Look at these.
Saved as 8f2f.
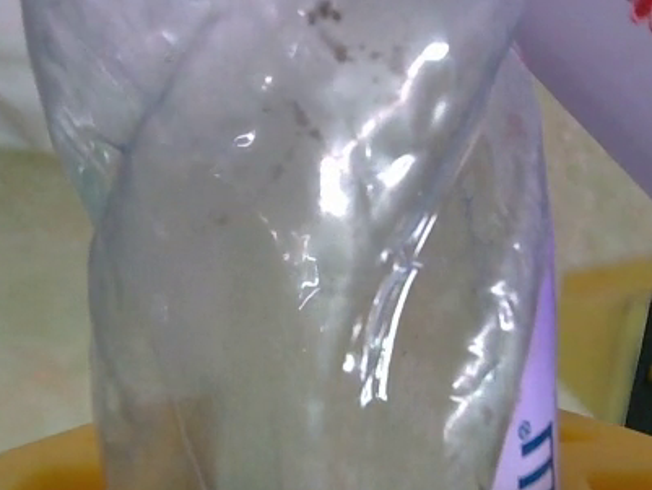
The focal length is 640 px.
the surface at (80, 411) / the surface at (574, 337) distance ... 24.2 cm
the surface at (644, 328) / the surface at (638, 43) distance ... 52.9 cm
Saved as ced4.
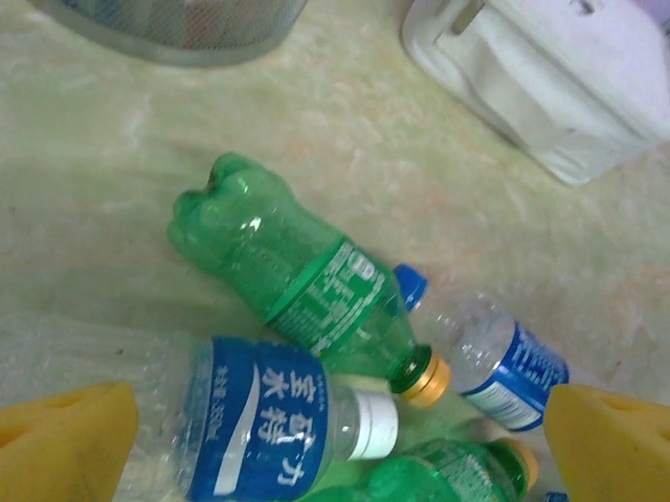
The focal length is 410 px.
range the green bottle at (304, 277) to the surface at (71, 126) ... 15.5 cm
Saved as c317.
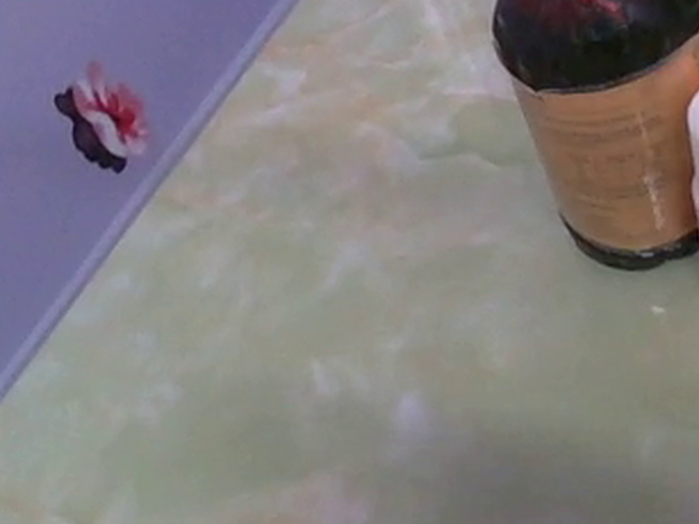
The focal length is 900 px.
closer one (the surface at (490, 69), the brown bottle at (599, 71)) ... the brown bottle at (599, 71)
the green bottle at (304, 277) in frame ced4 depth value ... 18.3 cm
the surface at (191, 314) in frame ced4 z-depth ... 21.1 cm
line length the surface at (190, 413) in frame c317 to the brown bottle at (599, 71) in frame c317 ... 13.9 cm
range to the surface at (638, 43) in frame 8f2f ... 58.5 cm
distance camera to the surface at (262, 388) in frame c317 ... 23.6 cm
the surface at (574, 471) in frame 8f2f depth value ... 7.0 cm
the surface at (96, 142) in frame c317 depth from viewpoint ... 38.4 cm
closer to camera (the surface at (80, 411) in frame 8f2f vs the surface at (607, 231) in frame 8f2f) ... the surface at (80, 411) in frame 8f2f
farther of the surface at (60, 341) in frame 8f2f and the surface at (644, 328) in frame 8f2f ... the surface at (60, 341) in frame 8f2f
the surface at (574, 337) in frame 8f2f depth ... 16.6 cm
